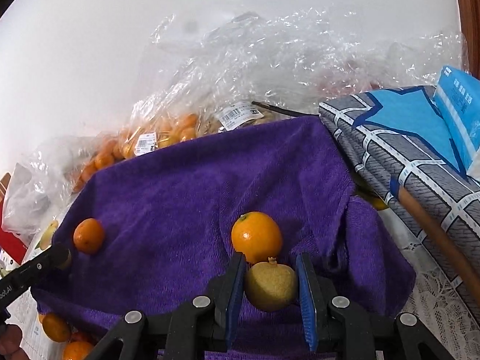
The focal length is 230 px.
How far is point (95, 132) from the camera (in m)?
0.390
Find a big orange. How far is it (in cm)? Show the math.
Location: (257, 237)
Edge pixels: (233, 244), (279, 229)
Apparent span = sqrt((279 - 233)^2 + (244 - 229)^2) = 48 px
True span ≈ 3.1 cm
Depth = focal length * true span / apparent span = 230 * 3.1 / 48 = 14.9 cm
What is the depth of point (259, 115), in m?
0.274
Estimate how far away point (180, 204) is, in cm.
21.8
